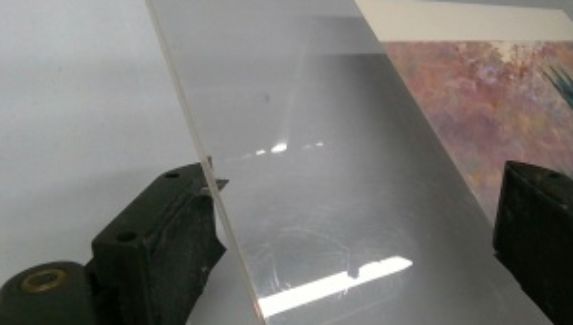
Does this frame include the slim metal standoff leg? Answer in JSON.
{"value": false}
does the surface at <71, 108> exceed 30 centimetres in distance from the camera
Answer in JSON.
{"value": false}
